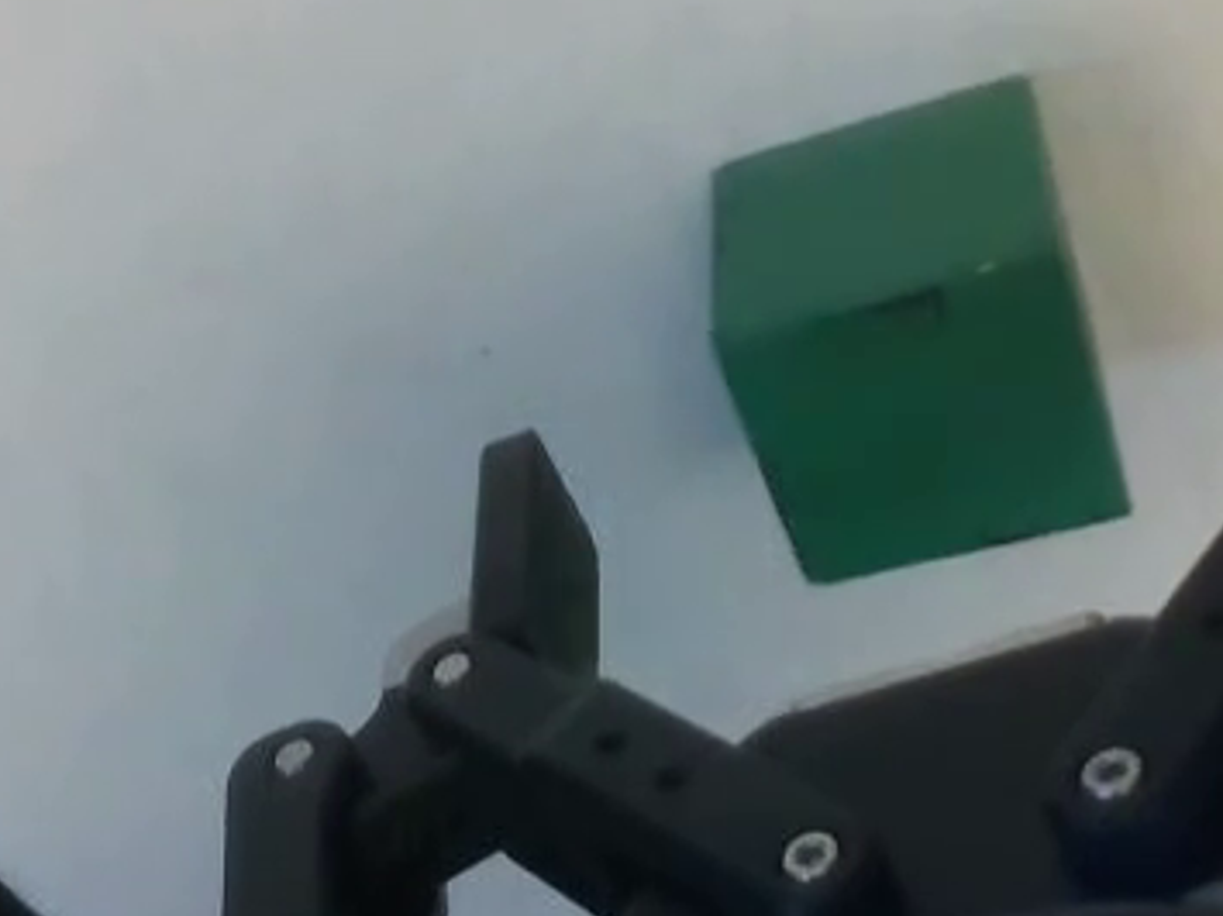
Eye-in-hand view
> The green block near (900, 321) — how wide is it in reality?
4.9 cm.
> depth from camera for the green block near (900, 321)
28.8 cm.
